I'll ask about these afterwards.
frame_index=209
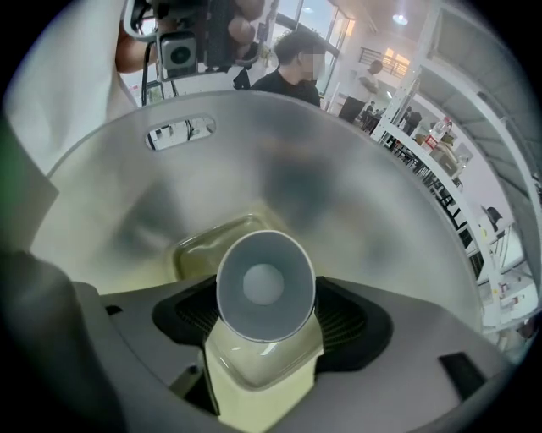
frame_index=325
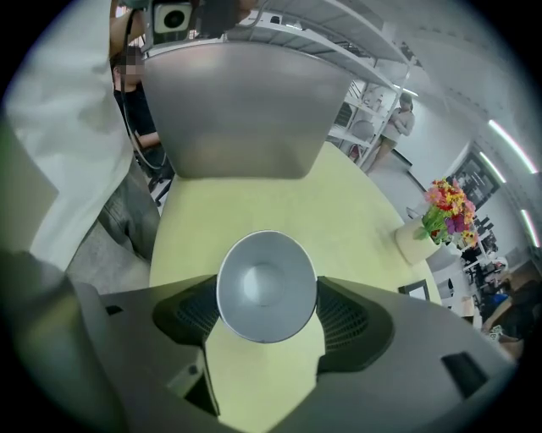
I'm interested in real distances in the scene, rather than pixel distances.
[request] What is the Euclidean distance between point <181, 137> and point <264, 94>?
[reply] 15.8 centimeters
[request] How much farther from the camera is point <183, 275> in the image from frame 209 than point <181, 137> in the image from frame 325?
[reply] 3.6 centimeters
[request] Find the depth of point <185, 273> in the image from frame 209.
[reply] 22.0 centimeters
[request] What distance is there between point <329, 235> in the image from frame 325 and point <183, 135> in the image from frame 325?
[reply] 32.0 centimeters
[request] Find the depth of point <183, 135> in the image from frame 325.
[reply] 17.8 centimeters
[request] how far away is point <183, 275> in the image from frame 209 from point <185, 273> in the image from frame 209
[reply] 0.6 centimeters
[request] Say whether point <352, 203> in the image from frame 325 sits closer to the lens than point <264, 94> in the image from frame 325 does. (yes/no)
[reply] no
